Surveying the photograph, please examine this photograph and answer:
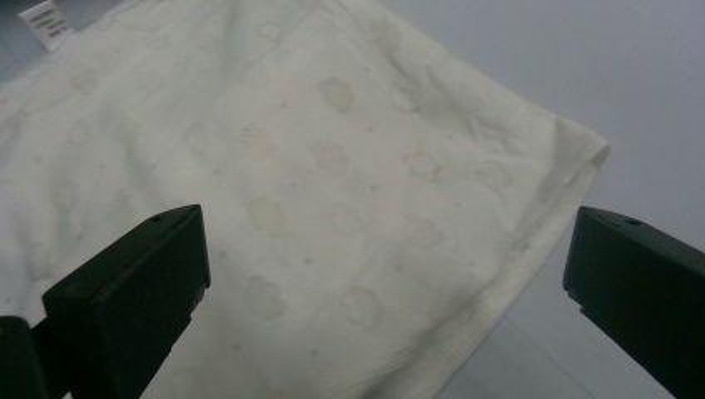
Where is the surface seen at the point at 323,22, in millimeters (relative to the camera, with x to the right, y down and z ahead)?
(-16, -102, 208)

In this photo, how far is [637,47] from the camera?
18.8 cm

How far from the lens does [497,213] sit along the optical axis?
161 millimetres

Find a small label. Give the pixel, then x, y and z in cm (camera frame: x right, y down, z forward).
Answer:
(45,20), at (-20.4, -11.9, 24.0)

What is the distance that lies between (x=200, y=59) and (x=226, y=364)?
6.49 inches

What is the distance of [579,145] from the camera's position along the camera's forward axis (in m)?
0.17

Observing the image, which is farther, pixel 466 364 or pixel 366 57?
pixel 366 57

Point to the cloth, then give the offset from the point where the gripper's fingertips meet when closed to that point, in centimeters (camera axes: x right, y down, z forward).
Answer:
(333,167), offset (-1.8, -2.2, 6.3)

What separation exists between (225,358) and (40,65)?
0.22 metres

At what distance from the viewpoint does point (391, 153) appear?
176 mm

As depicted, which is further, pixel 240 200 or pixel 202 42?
pixel 202 42

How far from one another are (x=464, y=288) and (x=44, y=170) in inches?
8.61

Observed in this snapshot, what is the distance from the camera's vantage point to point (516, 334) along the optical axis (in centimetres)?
14.3

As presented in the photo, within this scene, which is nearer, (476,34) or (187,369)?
(187,369)

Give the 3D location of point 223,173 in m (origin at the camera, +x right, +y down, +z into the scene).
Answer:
(-0.062, -0.012, 0.175)

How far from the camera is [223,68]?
20.4 cm

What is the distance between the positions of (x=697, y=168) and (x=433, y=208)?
120 millimetres

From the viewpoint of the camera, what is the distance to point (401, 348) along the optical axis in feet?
0.47

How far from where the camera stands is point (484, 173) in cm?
16.8
